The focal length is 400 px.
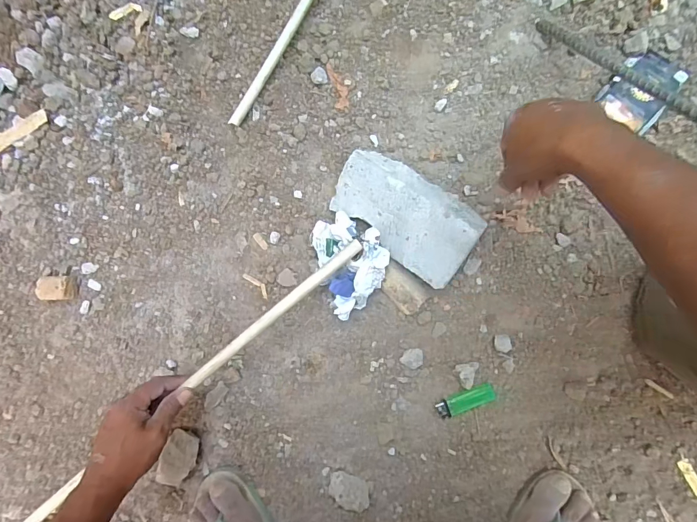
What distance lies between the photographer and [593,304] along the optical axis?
0.545 metres

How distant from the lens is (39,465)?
2.031 ft

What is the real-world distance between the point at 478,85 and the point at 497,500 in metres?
0.577

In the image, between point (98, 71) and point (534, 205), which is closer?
point (534, 205)

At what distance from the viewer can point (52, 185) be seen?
0.624 m

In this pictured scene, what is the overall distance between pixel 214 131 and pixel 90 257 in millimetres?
273

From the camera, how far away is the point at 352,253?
503mm

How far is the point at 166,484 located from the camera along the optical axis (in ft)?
1.872

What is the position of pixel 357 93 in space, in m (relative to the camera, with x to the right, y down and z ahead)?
(0.014, -0.252, 0.598)

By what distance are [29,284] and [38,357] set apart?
11.7cm

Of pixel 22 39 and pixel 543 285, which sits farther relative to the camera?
pixel 22 39

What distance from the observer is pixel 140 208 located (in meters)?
0.606

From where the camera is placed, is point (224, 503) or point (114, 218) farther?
point (114, 218)

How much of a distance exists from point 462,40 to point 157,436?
66.4 cm

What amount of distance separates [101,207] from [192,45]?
290 millimetres

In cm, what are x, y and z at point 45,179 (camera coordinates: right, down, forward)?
(-47.5, -12.7, 62.2)

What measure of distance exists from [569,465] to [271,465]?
1.314 ft

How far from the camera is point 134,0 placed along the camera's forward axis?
24.91 inches

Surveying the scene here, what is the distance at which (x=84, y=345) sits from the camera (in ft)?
2.018

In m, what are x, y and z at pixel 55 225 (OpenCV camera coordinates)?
(-0.460, -0.056, 0.625)

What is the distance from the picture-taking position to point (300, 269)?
585 mm
